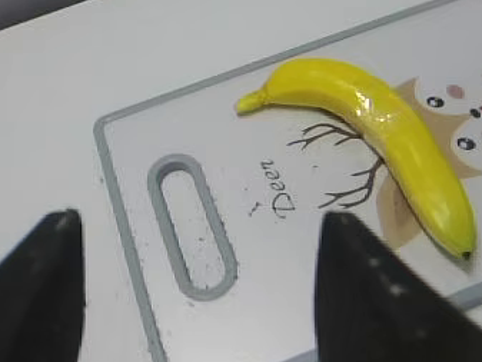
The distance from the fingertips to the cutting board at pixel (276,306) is thirty-three centimetres.
